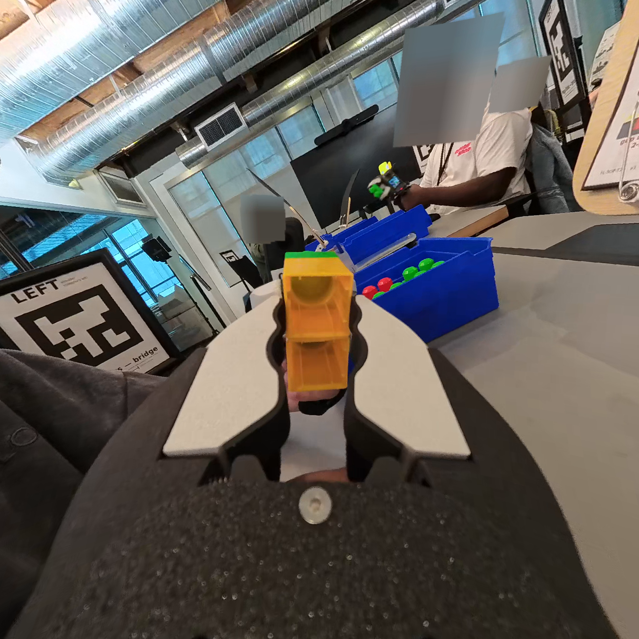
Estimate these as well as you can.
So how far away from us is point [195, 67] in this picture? 257.7 cm
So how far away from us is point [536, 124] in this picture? 103.2 cm
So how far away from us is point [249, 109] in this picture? 386.4 cm
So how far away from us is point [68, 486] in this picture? 31.2 cm
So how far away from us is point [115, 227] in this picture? 442.9 cm
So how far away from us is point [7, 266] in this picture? 281.6 cm
